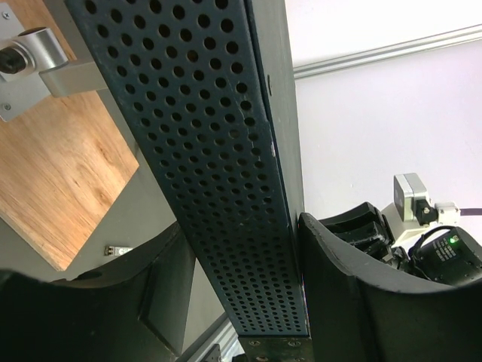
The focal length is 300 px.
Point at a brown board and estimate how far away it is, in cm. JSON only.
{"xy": [68, 162], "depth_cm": 38.0}
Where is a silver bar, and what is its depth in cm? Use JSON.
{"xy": [79, 75], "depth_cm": 30.3}
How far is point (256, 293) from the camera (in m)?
0.140
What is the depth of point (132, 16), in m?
0.068
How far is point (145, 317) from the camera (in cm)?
7.5
